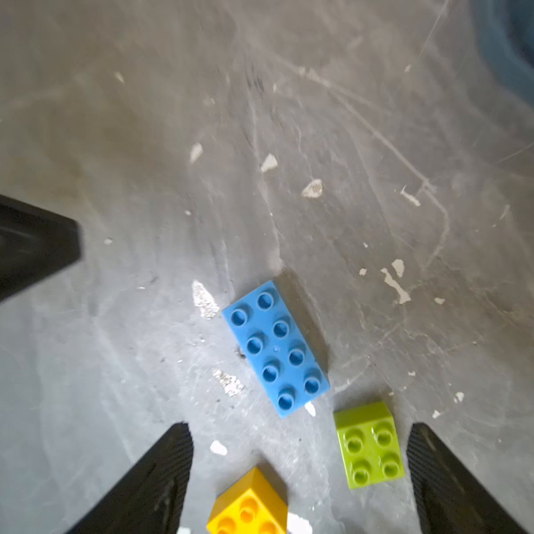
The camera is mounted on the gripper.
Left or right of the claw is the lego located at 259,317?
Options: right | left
left
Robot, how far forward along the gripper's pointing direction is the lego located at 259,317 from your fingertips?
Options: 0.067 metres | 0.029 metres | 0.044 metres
0.067 metres
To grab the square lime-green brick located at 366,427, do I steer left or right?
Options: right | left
right
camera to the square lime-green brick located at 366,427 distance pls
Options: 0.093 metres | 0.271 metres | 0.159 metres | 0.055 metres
0.159 metres
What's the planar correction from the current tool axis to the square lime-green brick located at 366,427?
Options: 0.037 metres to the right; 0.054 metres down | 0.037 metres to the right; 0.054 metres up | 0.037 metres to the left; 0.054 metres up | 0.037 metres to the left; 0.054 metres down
0.037 metres to the right; 0.054 metres down
